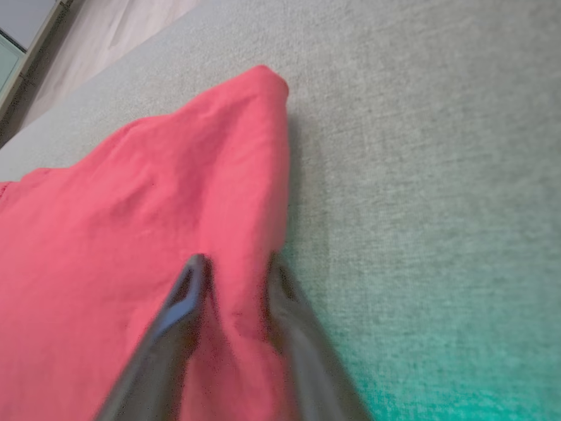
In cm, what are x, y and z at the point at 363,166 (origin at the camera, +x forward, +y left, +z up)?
(11.1, -2.7, 1.4)

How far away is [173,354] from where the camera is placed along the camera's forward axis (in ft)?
0.206

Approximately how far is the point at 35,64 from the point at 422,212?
9.625 ft

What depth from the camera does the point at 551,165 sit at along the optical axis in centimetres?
8.9

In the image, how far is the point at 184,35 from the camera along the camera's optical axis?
0.238 m

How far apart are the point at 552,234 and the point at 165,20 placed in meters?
1.545

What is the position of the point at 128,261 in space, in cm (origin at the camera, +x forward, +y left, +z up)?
(9.9, 5.2, -1.7)

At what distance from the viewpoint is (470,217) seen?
9.2 centimetres

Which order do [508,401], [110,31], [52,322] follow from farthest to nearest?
[110,31] → [52,322] → [508,401]

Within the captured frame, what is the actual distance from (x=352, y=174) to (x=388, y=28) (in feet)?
0.218

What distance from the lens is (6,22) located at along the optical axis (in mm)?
1665

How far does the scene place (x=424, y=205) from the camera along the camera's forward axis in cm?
9.8

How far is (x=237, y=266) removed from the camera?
0.087m

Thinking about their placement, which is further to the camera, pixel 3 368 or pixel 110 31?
pixel 110 31

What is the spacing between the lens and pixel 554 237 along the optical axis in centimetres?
8.2

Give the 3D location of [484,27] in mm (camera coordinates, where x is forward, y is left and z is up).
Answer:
(117, -67, 61)

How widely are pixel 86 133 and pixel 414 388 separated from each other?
0.270 m

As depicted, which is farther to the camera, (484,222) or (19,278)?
(19,278)

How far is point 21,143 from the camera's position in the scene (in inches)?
13.76

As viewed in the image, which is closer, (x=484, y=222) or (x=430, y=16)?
(x=484, y=222)

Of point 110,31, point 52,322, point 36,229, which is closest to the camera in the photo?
point 52,322

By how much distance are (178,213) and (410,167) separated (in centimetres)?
7.6

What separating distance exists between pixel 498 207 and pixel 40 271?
0.507 feet
